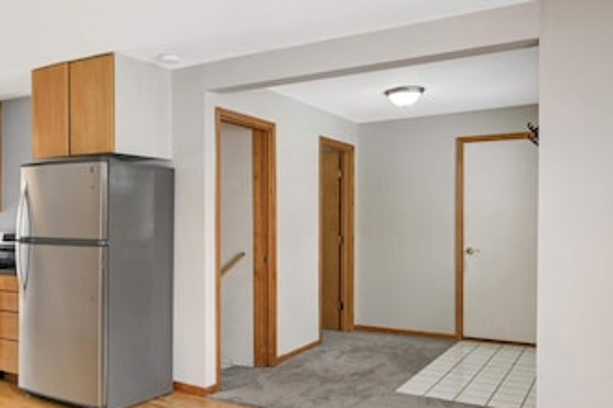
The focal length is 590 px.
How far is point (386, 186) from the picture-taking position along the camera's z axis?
6994mm

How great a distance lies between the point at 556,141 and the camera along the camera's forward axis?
130 inches

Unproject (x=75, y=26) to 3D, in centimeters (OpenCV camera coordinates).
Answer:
(-138, -106, 333)

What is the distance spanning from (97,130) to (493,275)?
14.4 ft

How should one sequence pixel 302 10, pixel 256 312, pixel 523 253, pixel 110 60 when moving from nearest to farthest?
pixel 302 10
pixel 110 60
pixel 256 312
pixel 523 253

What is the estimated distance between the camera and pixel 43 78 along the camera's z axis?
4178 mm

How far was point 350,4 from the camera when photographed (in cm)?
321

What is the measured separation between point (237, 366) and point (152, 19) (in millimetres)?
3118

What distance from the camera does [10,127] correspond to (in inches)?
210

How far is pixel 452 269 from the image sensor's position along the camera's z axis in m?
6.66

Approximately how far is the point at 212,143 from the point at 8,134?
243 cm

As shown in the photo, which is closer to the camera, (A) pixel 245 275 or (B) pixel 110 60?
(B) pixel 110 60

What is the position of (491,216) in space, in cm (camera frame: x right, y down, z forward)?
(187, 13, 648)

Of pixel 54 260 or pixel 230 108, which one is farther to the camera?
pixel 230 108

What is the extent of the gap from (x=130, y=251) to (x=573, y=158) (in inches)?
105

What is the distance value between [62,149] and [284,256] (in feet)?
7.26

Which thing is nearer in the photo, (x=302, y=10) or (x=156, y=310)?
(x=302, y=10)

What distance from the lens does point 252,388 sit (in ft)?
14.5

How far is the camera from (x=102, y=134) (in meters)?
3.87

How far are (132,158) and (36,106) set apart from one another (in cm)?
88

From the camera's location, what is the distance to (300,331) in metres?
5.66

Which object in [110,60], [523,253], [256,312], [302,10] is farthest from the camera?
[523,253]

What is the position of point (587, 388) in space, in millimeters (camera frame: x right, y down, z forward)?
(1379, 926, 3185)
